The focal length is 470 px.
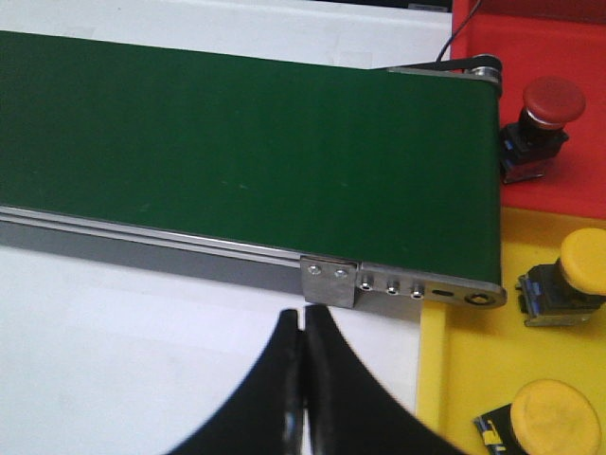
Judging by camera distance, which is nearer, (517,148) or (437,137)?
(437,137)

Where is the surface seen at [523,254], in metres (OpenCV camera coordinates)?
(0.159, 0.027, 0.334)

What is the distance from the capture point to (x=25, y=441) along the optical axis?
0.950 ft

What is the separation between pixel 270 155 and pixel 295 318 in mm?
203

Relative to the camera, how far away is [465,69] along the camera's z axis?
0.335 metres

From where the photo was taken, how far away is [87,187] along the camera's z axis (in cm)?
29.4

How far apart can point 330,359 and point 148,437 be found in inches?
9.81

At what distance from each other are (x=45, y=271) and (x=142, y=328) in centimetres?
9.1

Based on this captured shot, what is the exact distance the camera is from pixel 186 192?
28.9cm

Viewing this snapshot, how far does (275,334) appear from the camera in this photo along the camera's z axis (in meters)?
0.097

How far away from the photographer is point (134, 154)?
30.5 cm

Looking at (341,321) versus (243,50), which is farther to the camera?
(243,50)

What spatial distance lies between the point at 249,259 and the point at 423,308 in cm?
11.1

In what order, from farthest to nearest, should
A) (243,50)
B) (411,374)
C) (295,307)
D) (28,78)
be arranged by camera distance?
(243,50), (28,78), (295,307), (411,374)

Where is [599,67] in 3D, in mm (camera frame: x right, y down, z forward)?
(267, -133, 419)

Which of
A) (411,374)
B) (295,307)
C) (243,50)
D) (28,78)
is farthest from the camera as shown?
(243,50)

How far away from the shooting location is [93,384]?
305 millimetres

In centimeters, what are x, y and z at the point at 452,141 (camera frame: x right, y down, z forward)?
(9.7, -4.8, 30.0)

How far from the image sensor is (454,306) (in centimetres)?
31.5

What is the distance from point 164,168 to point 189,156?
0.018m

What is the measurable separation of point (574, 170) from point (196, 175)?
28.7 cm

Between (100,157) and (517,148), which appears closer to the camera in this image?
(100,157)

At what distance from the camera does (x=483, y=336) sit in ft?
1.004
